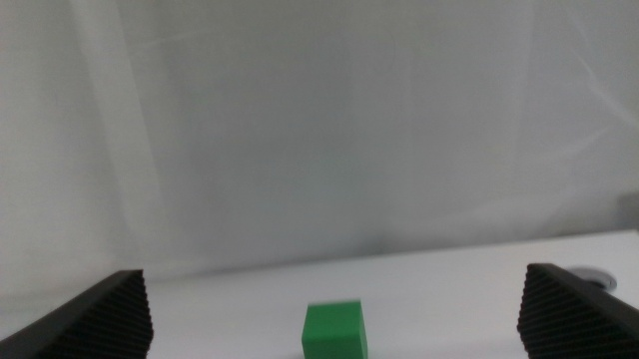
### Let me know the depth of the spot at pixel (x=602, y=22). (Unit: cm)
Close to 52.3 centimetres.

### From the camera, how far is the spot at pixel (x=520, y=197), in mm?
596 millimetres, roughly.

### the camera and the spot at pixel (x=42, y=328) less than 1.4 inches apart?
no

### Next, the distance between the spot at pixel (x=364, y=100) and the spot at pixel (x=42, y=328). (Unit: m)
~0.496 metres

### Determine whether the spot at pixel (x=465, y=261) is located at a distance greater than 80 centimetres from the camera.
no

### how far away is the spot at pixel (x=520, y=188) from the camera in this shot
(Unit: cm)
The spot at pixel (x=520, y=188) sits about 59.3 centimetres away.

